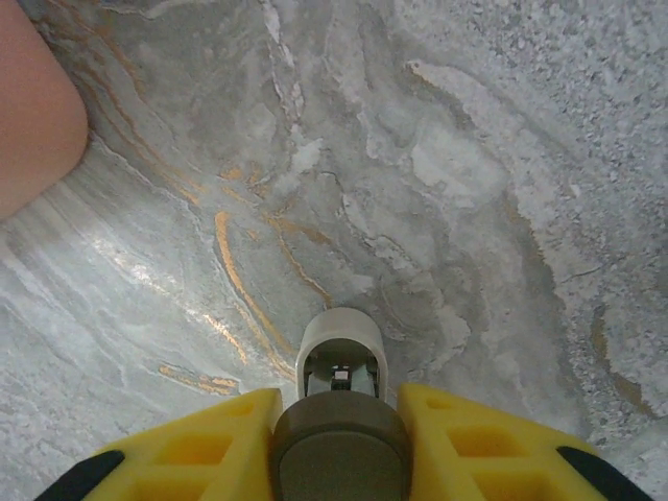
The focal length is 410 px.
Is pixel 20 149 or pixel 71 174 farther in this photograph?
pixel 71 174

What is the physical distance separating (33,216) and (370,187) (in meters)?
0.091

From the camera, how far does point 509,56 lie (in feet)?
0.312

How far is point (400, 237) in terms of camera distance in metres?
0.106

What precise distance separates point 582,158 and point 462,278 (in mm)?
42

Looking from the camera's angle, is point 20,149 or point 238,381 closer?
point 20,149

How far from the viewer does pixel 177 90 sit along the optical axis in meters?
0.100

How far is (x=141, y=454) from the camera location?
6.3 centimetres

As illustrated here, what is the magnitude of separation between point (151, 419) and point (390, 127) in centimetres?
10.9

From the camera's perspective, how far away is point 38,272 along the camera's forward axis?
11.3 cm

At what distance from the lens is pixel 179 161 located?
0.104 meters

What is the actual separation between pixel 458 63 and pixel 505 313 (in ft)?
0.214

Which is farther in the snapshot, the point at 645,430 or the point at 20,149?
the point at 645,430

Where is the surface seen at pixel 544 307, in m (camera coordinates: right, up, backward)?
(0.056, -0.015, -0.109)

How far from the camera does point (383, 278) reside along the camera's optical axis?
109 millimetres

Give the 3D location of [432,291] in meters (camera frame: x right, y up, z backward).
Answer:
(0.026, -0.011, -0.109)

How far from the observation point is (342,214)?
0.346 feet
